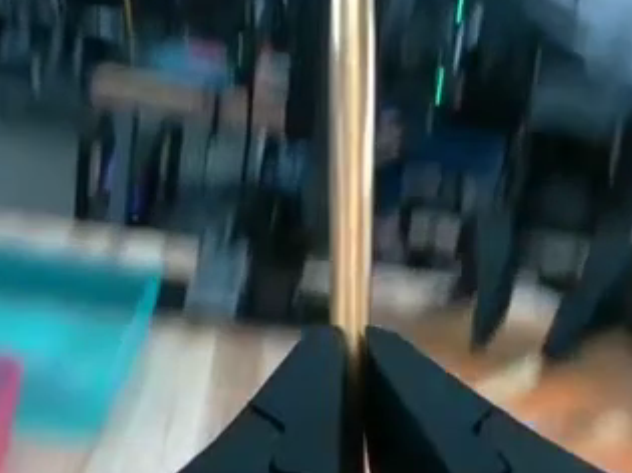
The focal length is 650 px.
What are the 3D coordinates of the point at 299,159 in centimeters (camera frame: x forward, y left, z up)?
(58.4, 1.5, 6.9)

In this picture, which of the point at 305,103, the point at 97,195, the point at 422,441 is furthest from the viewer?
the point at 97,195

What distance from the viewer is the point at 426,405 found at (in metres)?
0.076

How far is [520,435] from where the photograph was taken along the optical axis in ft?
0.224

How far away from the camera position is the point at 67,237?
0.757 meters

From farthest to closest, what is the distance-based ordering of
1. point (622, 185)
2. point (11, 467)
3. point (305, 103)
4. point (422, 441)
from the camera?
point (305, 103)
point (11, 467)
point (622, 185)
point (422, 441)

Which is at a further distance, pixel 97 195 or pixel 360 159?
pixel 97 195

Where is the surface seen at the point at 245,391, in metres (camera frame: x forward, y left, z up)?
(0.540, 0.059, -0.130)

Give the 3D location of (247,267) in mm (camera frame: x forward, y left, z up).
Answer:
(645, 69, -31)

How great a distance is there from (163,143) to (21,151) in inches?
52.77

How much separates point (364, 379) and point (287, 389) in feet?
0.051

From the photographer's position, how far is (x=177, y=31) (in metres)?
3.917

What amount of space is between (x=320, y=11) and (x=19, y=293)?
37.2 cm

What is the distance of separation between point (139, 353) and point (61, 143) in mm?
3792

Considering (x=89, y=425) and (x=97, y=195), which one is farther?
(x=97, y=195)

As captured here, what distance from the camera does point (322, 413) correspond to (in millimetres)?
73

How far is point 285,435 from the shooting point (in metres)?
0.067

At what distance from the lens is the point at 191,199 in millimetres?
2748

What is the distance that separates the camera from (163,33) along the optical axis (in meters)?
3.914

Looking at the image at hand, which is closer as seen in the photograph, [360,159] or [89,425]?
[360,159]

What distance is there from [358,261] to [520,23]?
382 millimetres

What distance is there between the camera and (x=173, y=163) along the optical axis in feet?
9.487

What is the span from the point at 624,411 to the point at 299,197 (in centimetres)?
35.1
